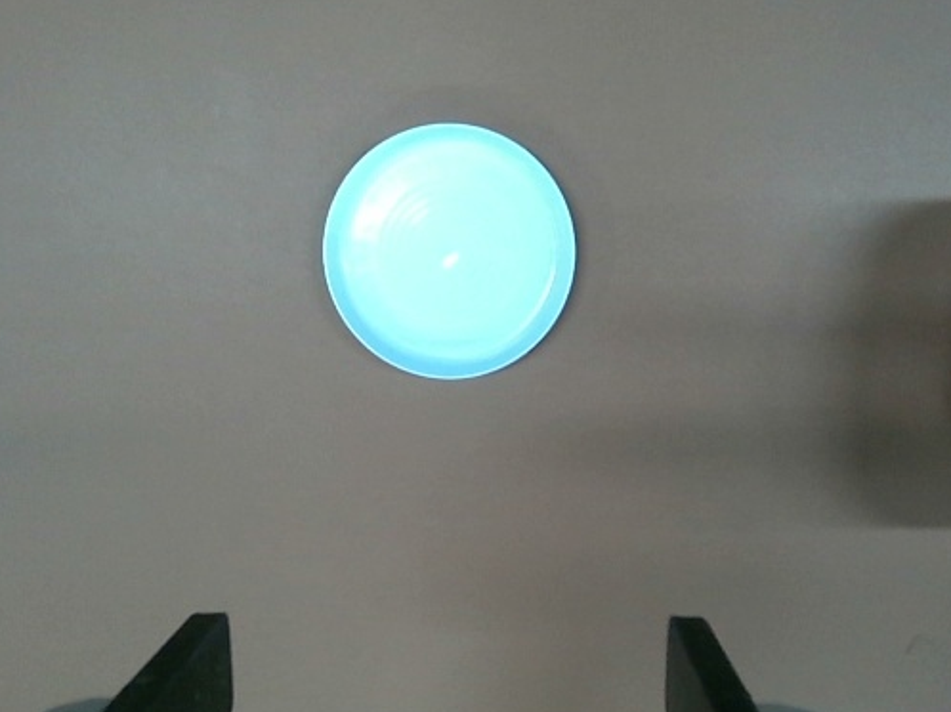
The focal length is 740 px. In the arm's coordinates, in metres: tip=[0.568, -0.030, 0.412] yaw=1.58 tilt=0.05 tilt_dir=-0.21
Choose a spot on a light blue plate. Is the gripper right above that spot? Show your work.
Light blue plate: at (447, 235)
Where the gripper would land: (487, 386)
Gap right in the picture: about -0.027 m
Gap up in the picture: about 0.116 m
Picture right, in the arm's axes = (cos(yaw), sin(yaw)) = (cos(1.58), sin(1.58)) = (-0.009, 1.000)
Picture up, in the arm's axes = (-sin(yaw), cos(yaw)) = (-1.000, -0.009)
Move = gap right * picture right + gap up * picture up = -0.027 * (-0.009, 1.000) + 0.116 * (-1.000, -0.009) = (-0.116, -0.028) m
New position = tip + move = (0.568, -0.030) + (-0.116, -0.028) = (0.452, -0.058) m
Length of the move = sqrt((-0.116)^2 + (-0.028)^2) = 0.119 m
Lined up (within 0.02 m)? 0.119 >= 0.02, so no
